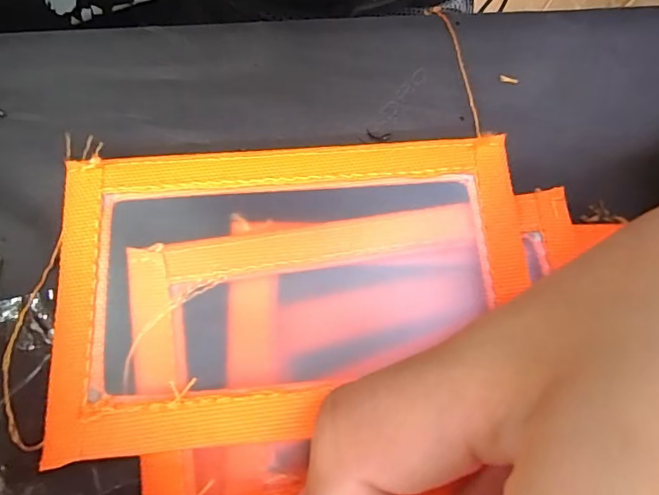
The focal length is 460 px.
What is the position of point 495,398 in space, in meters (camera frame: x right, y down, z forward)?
(0.023, 0.021, 0.067)

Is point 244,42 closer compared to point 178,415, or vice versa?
point 178,415

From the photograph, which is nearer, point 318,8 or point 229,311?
point 229,311

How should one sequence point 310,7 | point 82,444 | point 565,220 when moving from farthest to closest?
point 310,7
point 565,220
point 82,444

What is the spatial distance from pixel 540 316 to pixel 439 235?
4.6cm

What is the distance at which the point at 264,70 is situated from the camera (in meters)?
0.126

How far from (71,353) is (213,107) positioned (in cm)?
7.0

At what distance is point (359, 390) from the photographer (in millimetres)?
80

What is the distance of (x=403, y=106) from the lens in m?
0.130

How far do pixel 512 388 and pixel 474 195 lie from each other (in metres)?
0.053

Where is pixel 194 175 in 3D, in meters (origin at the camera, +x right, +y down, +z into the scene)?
(-0.031, -0.017, 0.104)

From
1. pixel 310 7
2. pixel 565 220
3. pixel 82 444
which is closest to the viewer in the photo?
pixel 82 444

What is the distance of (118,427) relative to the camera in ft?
0.303

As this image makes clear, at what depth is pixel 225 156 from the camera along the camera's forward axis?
0.106 meters

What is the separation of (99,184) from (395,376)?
7.6cm

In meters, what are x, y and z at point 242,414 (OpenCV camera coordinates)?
(-0.018, 0.033, 0.095)

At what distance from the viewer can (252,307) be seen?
0.346 feet

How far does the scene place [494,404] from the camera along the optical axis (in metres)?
0.067

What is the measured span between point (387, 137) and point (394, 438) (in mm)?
81

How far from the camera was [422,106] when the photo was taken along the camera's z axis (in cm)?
13.0

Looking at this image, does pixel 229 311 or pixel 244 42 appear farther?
pixel 244 42

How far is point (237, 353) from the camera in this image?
0.103m
